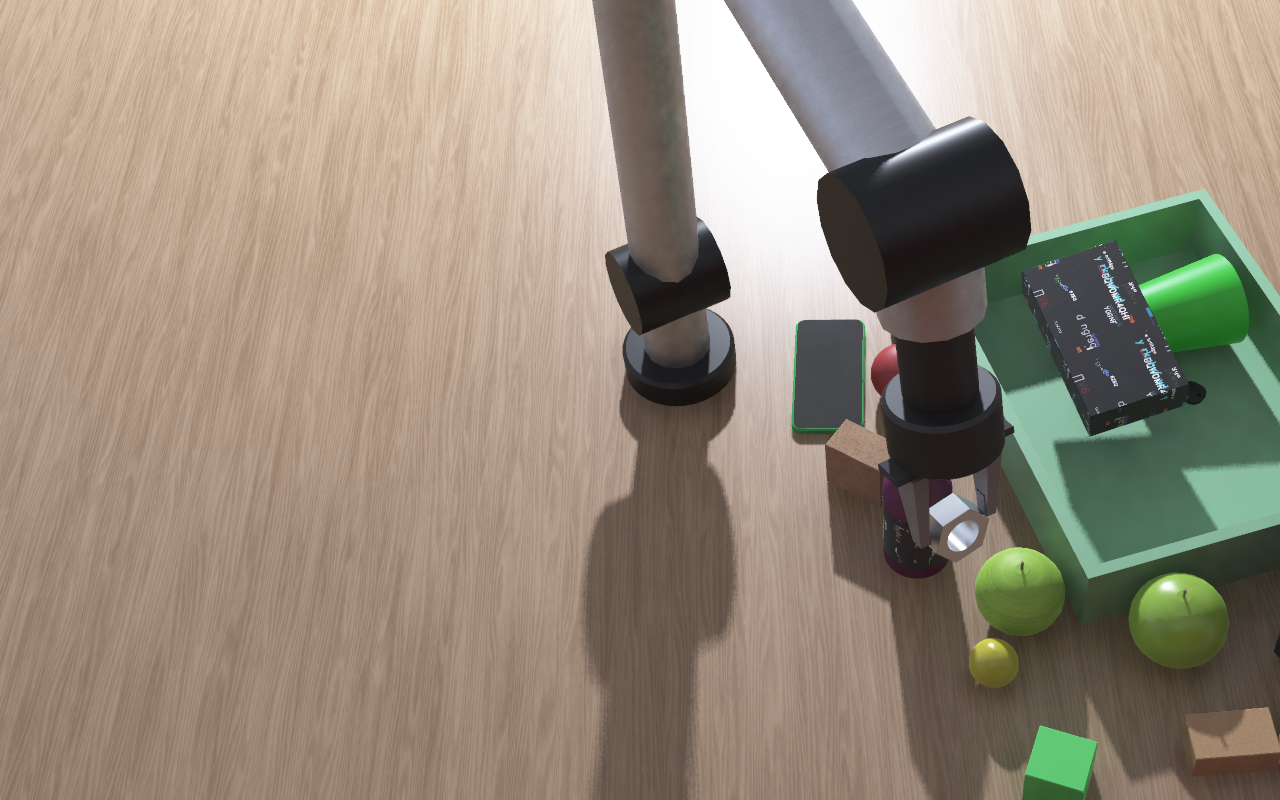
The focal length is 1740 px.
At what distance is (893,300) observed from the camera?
1014 millimetres

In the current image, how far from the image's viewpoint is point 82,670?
1.653 metres

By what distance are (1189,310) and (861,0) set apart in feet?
2.223

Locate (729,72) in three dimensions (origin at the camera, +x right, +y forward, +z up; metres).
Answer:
(0.108, 2.095, 0.394)

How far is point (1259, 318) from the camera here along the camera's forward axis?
1.707m

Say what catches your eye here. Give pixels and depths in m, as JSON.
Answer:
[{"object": "cup", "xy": [1199, 305], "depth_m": 1.674}, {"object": "box", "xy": [857, 461], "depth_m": 1.632}]

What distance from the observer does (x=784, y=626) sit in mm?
1594

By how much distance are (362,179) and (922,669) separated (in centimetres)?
91.3

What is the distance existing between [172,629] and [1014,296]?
2.988 ft

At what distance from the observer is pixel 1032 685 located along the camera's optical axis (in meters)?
1.526

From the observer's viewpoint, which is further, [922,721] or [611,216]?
[611,216]

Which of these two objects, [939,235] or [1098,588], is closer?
[939,235]

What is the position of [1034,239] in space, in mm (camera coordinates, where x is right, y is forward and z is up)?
(399, 1761, 162)

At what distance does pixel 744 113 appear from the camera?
204.5 cm

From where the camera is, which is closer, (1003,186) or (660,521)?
(1003,186)

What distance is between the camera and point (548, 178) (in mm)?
2013

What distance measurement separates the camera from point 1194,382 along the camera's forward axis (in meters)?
1.708

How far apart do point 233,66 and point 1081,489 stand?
3.956ft
